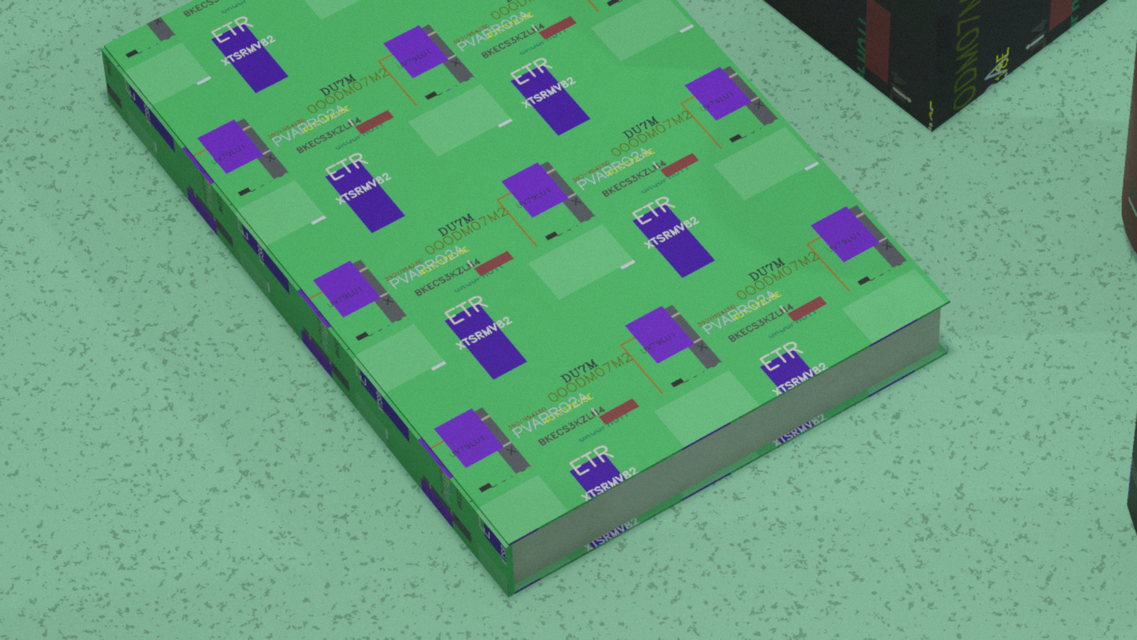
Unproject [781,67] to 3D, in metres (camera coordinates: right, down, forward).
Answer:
(0.061, -0.072, 1.471)

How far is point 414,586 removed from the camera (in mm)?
1363

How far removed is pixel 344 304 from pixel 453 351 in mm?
34

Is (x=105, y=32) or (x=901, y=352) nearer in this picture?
(x=901, y=352)

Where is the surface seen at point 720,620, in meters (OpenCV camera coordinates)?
(0.040, 0.079, 1.354)

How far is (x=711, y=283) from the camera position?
4.570 feet

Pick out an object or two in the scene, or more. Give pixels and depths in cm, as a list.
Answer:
- book [531, 245]: 140.2 cm

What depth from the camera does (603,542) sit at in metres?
1.369

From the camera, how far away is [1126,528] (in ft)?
4.491

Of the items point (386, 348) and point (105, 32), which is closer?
point (386, 348)

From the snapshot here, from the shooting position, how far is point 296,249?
1403mm

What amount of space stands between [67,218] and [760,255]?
0.198 m

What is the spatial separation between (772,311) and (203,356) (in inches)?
6.20

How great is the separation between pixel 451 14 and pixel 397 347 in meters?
0.119

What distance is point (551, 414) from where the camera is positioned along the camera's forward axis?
136.7cm

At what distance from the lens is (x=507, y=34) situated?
4.755 feet

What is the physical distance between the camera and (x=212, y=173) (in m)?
1.421

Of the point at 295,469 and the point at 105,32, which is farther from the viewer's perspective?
the point at 105,32
